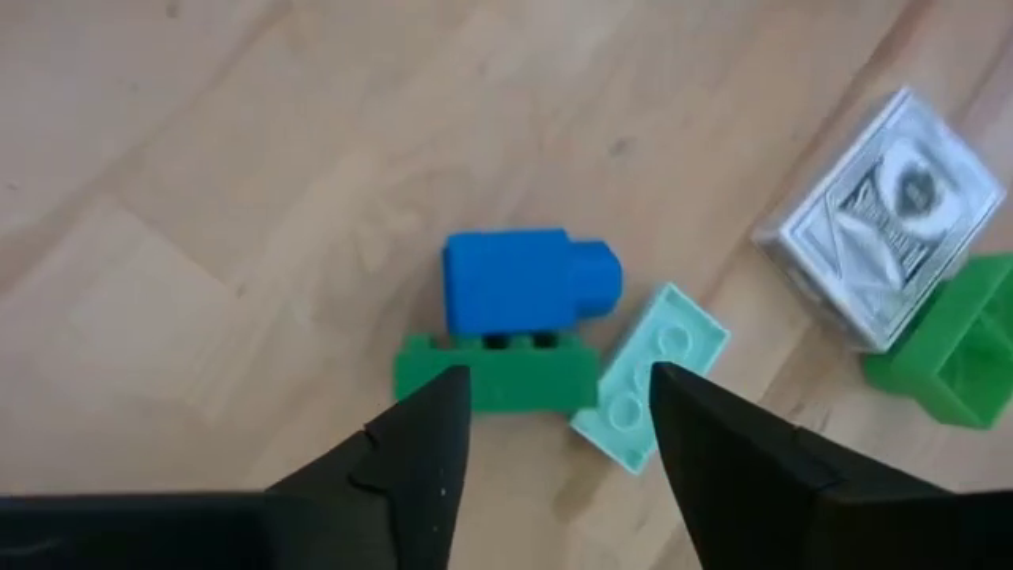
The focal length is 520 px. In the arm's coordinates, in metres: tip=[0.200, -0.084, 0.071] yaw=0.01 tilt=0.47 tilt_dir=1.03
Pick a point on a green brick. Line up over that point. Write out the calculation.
Green brick: pixel (494, 376)
Spot straight below the gripper: (503, 360)
Error right in the image: about -0.003 m
Error up in the image: about -0.005 m
Image right, in the arm's axes = (cos(yaw), sin(yaw)) = (cos(0.01), sin(0.01)) = (1.000, 0.010)
Image up, in the arm's axes = (-sin(yaw), cos(yaw)) = (-0.010, 1.000)
Move = error right * image right + error up * image up = -0.003 * (1.000, 0.010) + (-0.005) * (-0.010, 1.000) = (-0.003, -0.005) m
Goal = tip + move = (0.200, -0.084) + (-0.003, -0.005) = (0.197, -0.089) m
Length of the move = sqrt((-0.003)^2 + (-0.005)^2) = 0.006 m
Already lined up (within 0.02 m)? 0.006 < 0.02, so yes
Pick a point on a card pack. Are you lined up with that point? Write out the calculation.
Card pack: pixel (879, 217)
Spot straight below the gripper: (503, 360)
Error right in the image: about 0.159 m
Error up in the image: about 0.052 m
Image right, in the arm's axes = (cos(yaw), sin(yaw)) = (cos(0.01), sin(0.01)) = (1.000, 0.010)
Image up, in the arm's axes = (-sin(yaw), cos(yaw)) = (-0.010, 1.000)
Move = error right * image right + error up * image up = 0.159 * (1.000, 0.010) + 0.052 * (-0.010, 1.000) = (0.158, 0.054) m
Goal = tip + move = (0.200, -0.084) + (0.158, 0.054) = (0.358, -0.030) m
Length of the move = sqrt(0.158^2 + 0.054^2) = 0.167 m
Lined up (within 0.02 m)? 0.167 >= 0.02, so no
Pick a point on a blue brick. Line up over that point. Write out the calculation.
Blue brick: pixel (523, 284)
Spot straight below the gripper: (503, 360)
Error right in the image: about 0.006 m
Error up in the image: about 0.023 m
Image right, in the arm's axes = (cos(yaw), sin(yaw)) = (cos(0.01), sin(0.01)) = (1.000, 0.010)
Image up, in the arm's axes = (-sin(yaw), cos(yaw)) = (-0.010, 1.000)
Move = error right * image right + error up * image up = 0.006 * (1.000, 0.010) + 0.023 * (-0.010, 1.000) = (0.006, 0.023) m
Goal = tip + move = (0.200, -0.084) + (0.006, 0.023) = (0.206, -0.061) m
Length of the move = sqrt(0.006^2 + 0.023^2) = 0.024 m
Already lined up (within 0.02 m)? 0.024 >= 0.02, so no
